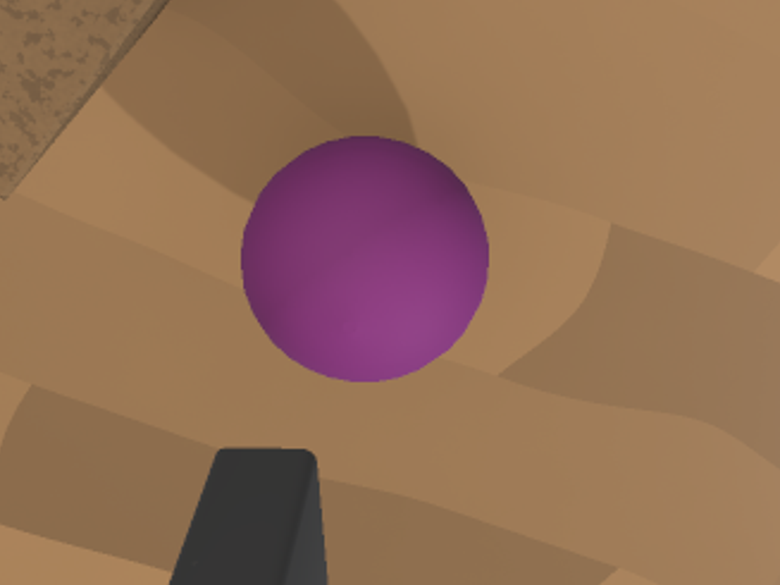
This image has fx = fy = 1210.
For alignment with the ball, the direction of travel is left.
Looking through the camera, the ball is about 19 centimetres away.
